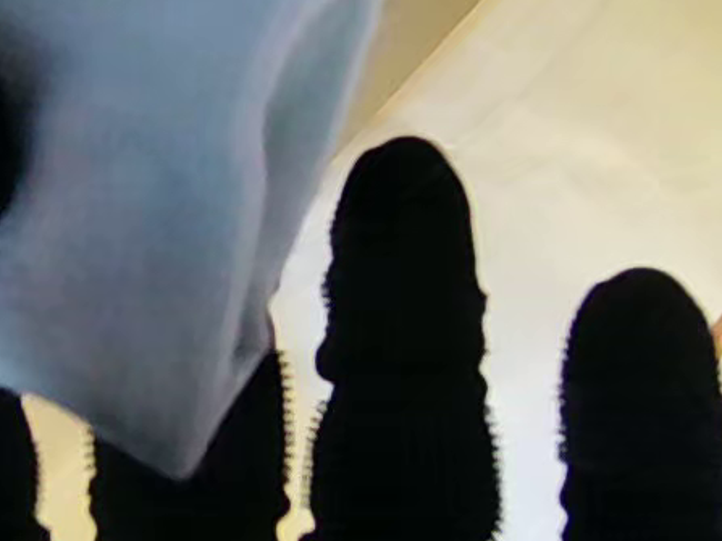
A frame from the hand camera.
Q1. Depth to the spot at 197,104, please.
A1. Roughly 0.099 m from the viewpoint.

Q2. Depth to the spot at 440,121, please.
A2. Roughly 0.583 m from the viewpoint.

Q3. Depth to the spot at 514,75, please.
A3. Roughly 0.573 m from the viewpoint.

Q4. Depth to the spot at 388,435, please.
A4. Roughly 0.118 m from the viewpoint.

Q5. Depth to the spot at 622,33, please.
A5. Roughly 0.559 m from the viewpoint.

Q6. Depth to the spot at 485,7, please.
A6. Roughly 0.589 m from the viewpoint.

